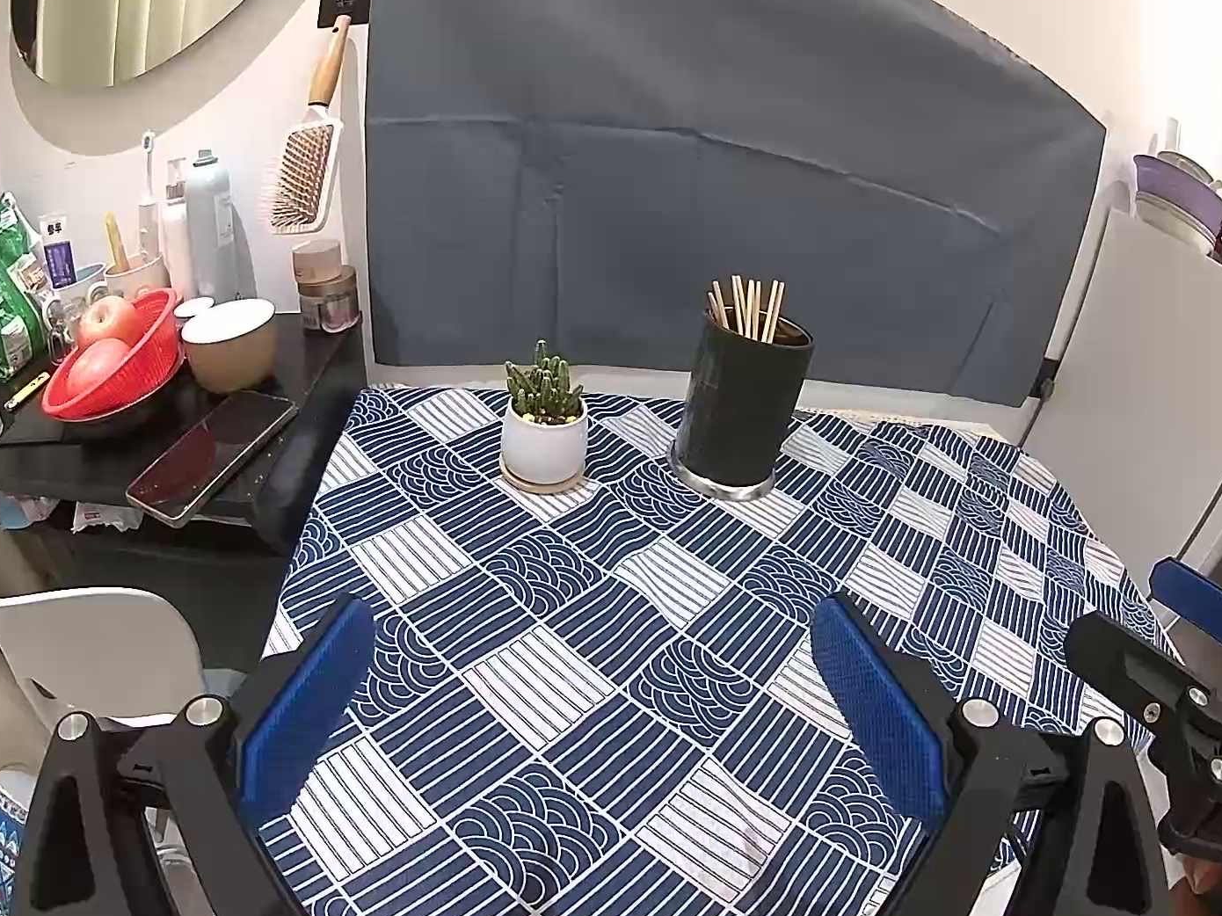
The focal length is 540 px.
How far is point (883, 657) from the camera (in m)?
0.082
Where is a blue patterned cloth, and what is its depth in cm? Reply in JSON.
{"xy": [593, 783], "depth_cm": 27.7}
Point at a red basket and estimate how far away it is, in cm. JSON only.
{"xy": [149, 363], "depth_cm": 36.0}
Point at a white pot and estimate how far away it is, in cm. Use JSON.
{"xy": [545, 454], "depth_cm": 46.4}
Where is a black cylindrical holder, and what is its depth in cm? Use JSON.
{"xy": [745, 387], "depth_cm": 45.9}
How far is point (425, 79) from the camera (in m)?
0.466
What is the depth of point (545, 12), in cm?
43.7
